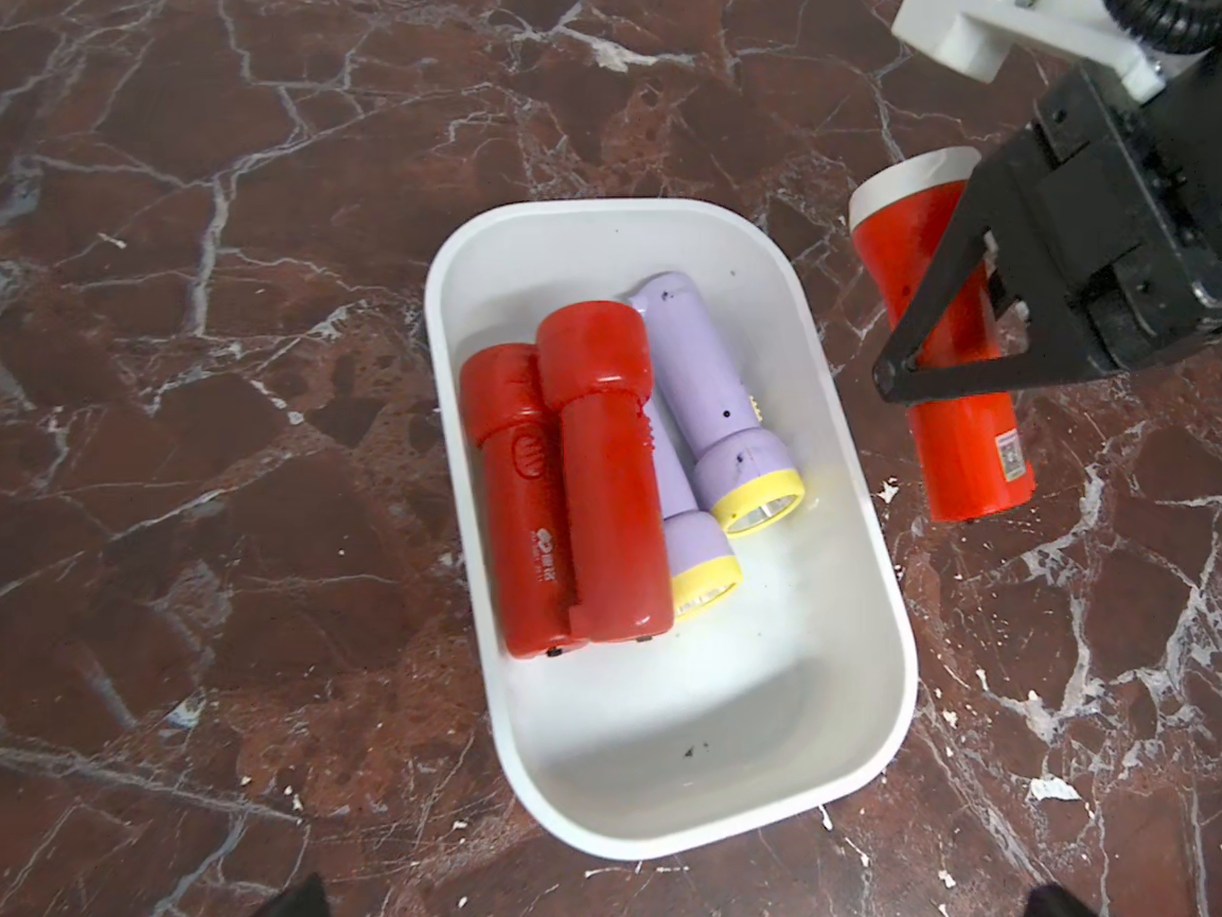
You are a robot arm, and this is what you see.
Q1. To pick up the red flashlight at (595,334), how wide is it across? Give it in cm. Tell me briefly.
A1. Something like 3.4 centimeters.

Q2. Please report the distance between the lens and the red flashlight at (595,334). Give it in cm. Tell me briefly.
A2. 27.6 centimeters or so.

Q3. How long is the red flashlight at (595,334)? Give it in cm. Tell me briefly.
A3. 12.1 centimeters end to end.

Q4. What's the camera depth reading for the white tub? Give it in cm. Tell me briefly.
A4. It's roughly 31.1 centimeters from the lens.

Q5. What's the distance between the white tub at (672,741) and the red flashlight at (595,334)? Give it in cm. Tell me briefly.
A5. ~16.4 centimeters

